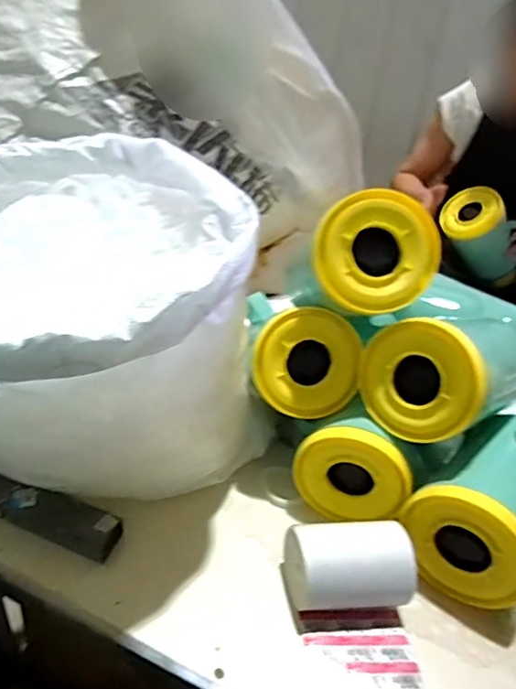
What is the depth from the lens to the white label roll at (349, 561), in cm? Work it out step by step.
Edge pixels: (282, 570), (417, 565)
Actual span across the line of sight ≈ 14.1 cm
Apparent span = √((417 − 282)² + (570 − 565)²) = 135 px
Focal length ≈ 520 px
Depth = focal length × actual span / apparent span = 520 × 14.1 / 135 = 54.3 cm
